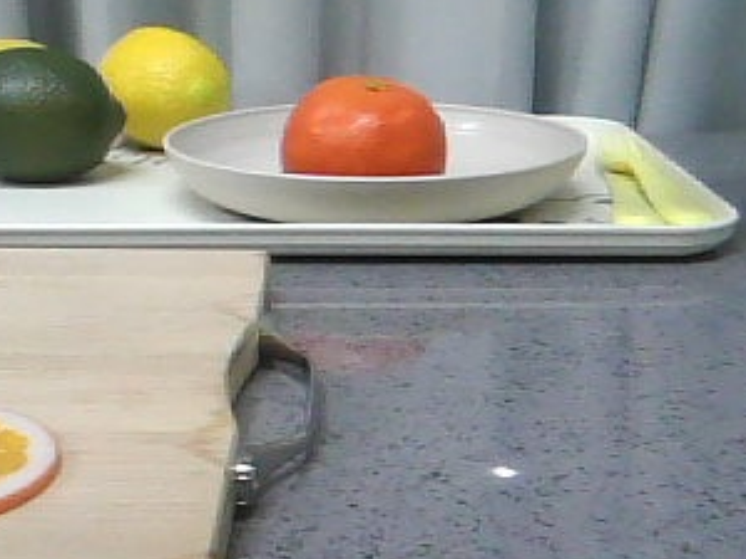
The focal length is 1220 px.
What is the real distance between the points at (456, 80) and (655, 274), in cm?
30.9
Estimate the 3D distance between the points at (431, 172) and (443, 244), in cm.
3.2
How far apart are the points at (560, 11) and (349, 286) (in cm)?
38.2
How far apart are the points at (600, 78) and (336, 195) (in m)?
0.333
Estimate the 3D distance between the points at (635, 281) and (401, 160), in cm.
10.5
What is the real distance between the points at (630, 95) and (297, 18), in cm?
21.0
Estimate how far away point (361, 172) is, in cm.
49.0
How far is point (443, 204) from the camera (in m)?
0.491
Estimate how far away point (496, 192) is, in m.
0.496
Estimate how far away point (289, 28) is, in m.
0.737
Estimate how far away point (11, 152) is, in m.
0.579
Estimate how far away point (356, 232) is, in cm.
48.6
